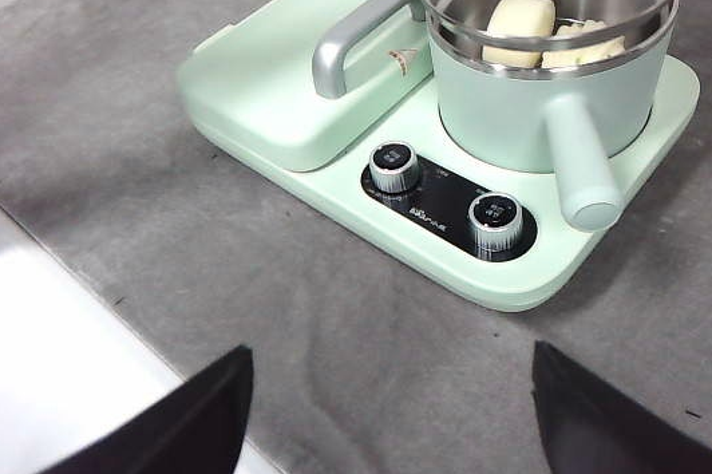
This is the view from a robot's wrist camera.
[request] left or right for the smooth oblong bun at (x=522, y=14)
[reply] The side of the gripper that the smooth oblong bun at (x=522, y=14) is on is the right.
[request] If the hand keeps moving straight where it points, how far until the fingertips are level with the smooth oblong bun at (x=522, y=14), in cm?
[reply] Ignoring sideways offset, the smooth oblong bun at (x=522, y=14) is ahead of the fingertips along the approach axis by 30.5 cm.
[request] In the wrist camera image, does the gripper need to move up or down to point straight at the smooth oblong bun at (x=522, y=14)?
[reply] In the camera picture, the jaws need to travel toward the smooth oblong bun at (x=522, y=14) by going up.
